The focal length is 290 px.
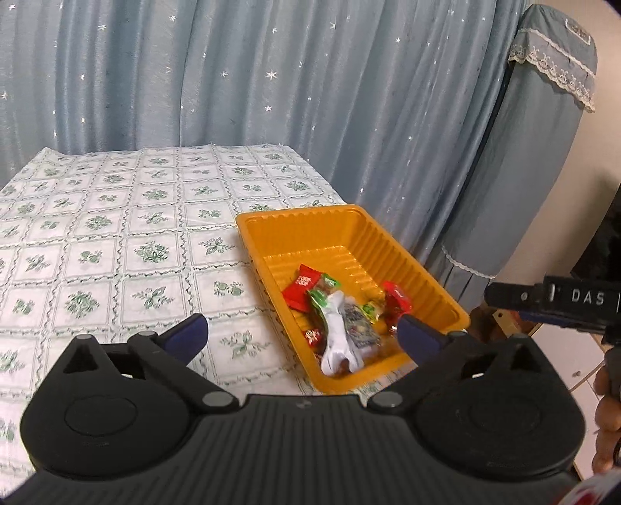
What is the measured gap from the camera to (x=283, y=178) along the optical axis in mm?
653

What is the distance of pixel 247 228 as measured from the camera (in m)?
0.374

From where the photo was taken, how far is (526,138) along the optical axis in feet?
2.758

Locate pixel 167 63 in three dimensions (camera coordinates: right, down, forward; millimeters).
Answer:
(-345, -463, 569)

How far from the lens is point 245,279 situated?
38.8 cm

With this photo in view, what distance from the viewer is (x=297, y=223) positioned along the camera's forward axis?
0.435 m

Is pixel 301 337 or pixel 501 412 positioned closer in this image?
pixel 501 412

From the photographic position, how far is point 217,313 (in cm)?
33.3

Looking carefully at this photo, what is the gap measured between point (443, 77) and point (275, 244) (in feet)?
3.588

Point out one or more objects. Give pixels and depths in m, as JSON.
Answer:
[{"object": "table", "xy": [117, 241], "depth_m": 0.383}, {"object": "orange plastic tray", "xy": [423, 272], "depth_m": 0.367}, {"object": "covered appliance", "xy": [524, 175], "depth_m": 0.920}]

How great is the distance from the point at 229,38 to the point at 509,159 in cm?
110.3

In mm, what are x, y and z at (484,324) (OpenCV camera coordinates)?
(1107, 478, 1470)

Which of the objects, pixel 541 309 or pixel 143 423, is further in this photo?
pixel 541 309

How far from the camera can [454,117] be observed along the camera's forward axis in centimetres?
104.6

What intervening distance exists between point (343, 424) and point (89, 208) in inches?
22.39

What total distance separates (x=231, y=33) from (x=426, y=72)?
76.8 centimetres

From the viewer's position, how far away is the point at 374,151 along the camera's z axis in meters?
0.975

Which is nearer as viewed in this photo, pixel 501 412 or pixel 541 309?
pixel 501 412
